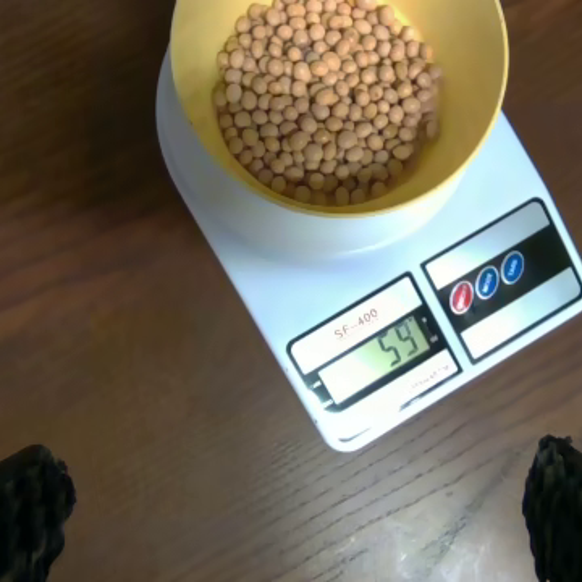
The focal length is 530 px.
Test item: indicate whether the white scale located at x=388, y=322 is located left or right of the gripper.
right
up or down in the picture so the gripper points at the pale yellow bowl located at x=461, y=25
up
Along the line the hand is pointing, how far ahead of the fingertips does the pale yellow bowl lie? In meters, please.
0.155
